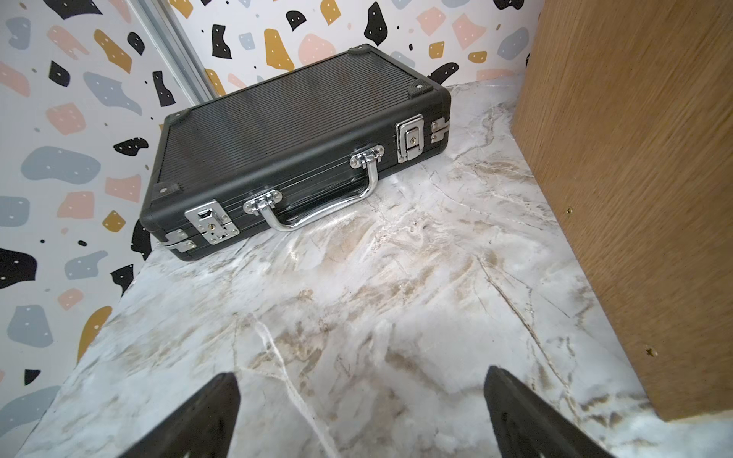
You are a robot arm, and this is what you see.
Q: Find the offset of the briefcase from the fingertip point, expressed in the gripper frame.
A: 7.4 centimetres left / 4.8 centimetres up / 17.3 centimetres forward
